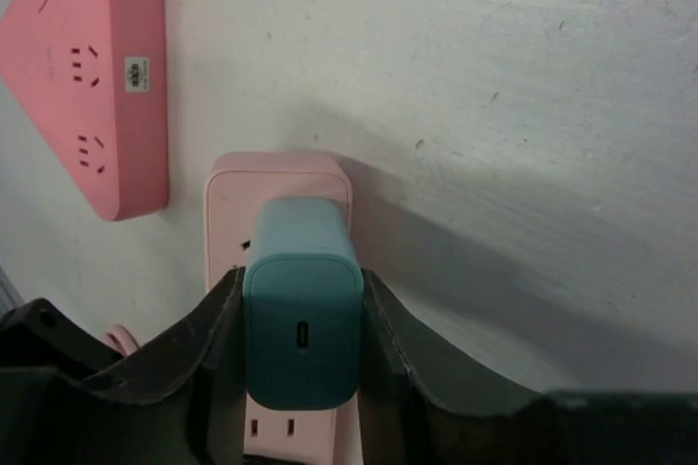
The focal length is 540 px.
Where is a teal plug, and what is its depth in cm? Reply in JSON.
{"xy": [302, 278], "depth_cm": 11.8}
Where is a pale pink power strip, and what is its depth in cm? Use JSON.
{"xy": [79, 37], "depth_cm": 24.4}
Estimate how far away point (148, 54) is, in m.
0.246
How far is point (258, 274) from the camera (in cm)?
11.8
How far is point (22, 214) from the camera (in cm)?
50.8
